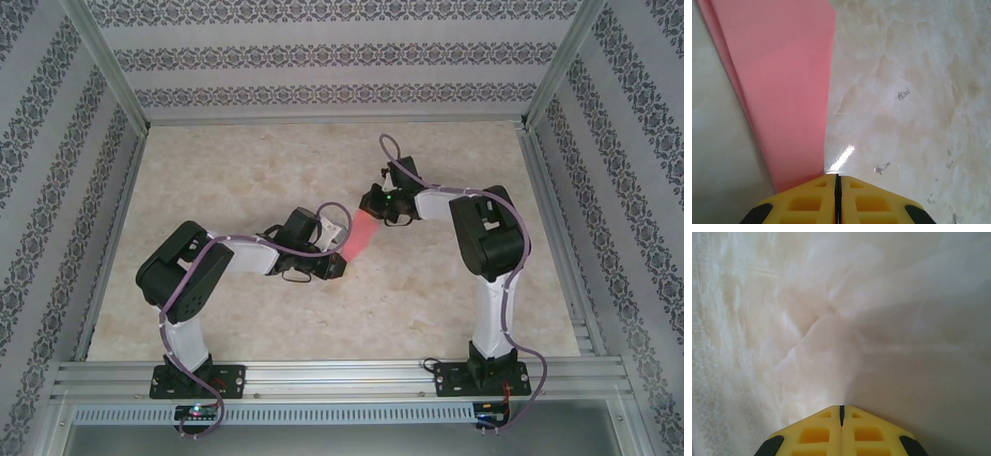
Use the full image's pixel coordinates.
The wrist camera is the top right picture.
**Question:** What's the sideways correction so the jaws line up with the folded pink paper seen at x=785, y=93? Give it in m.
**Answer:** For the folded pink paper seen at x=785, y=93: 0.024 metres to the left.

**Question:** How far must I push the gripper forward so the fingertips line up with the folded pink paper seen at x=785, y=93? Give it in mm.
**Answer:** That'd be 13 millimetres.

